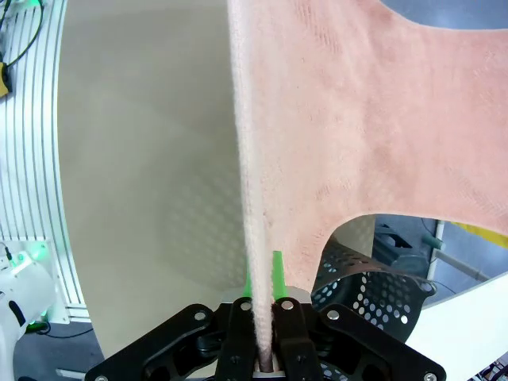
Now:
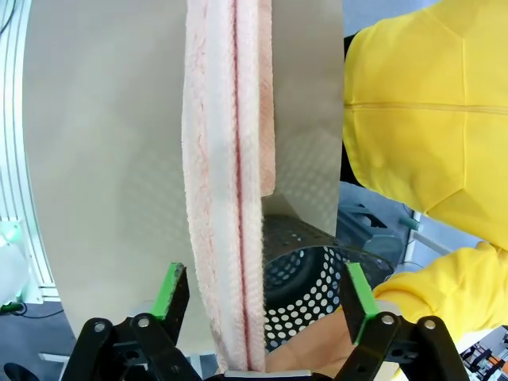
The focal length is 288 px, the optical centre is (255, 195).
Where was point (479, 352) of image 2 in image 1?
[498, 369]
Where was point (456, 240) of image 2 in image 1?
[476, 256]
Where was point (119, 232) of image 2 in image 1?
[158, 256]
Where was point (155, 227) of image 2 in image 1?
[195, 252]
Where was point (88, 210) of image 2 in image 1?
[126, 234]
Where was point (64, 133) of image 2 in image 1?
[101, 155]
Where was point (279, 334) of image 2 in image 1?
hidden
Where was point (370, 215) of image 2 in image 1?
[394, 235]
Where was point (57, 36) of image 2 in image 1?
[93, 54]
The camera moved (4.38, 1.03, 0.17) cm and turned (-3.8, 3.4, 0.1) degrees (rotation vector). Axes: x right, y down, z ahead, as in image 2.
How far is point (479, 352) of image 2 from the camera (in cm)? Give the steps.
Same point in image 1: (498, 369)
Lens distortion: too large to triangulate
Depth by eye ≈ 224.8 cm
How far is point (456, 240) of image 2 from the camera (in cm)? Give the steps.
Same point in image 1: (476, 256)
Lens distortion: too large to triangulate
Depth by eye ≈ 199.9 cm
